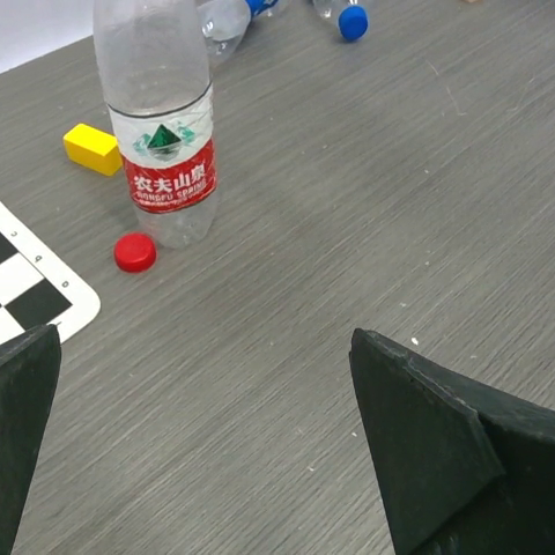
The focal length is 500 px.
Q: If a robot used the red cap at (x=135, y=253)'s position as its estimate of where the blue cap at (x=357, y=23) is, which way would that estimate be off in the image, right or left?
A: Left.
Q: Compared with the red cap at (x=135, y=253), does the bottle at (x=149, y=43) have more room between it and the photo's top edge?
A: No.
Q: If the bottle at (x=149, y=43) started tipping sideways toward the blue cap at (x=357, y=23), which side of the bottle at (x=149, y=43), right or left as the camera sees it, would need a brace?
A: Right.
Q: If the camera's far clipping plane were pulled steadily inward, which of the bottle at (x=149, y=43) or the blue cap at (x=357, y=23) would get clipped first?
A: The blue cap.
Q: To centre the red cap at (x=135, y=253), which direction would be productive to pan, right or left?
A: Left.
